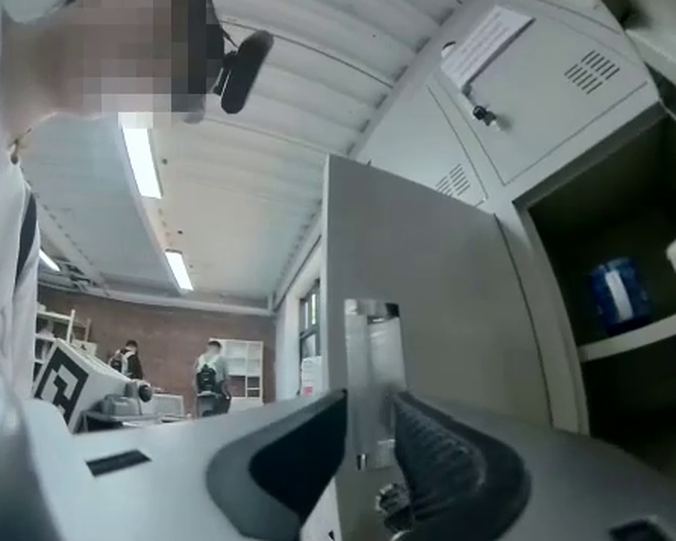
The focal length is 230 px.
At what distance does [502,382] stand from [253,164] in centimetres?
225.7

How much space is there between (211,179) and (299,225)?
1.09 meters

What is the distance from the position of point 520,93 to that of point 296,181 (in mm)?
2100

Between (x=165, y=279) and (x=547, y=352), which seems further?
(x=165, y=279)

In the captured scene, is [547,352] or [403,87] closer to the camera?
[547,352]

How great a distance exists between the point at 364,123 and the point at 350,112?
0.456 feet

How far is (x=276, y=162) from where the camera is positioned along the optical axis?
193.6cm

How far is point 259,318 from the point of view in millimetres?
4557

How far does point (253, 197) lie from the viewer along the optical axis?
2.30 metres

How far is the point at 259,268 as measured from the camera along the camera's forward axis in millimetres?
3669

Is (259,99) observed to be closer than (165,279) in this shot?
Yes

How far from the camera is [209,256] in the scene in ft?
10.75

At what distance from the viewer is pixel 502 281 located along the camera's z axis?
22.0 centimetres

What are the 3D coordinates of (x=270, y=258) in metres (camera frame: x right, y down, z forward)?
(-1.006, -0.182, 3.380)

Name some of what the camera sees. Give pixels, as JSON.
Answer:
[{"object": "open locker door", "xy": [435, 285]}]

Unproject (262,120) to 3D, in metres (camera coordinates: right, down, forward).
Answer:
(-0.600, -1.146, 1.571)

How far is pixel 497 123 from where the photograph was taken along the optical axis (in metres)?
0.28

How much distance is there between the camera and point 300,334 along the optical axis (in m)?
3.84
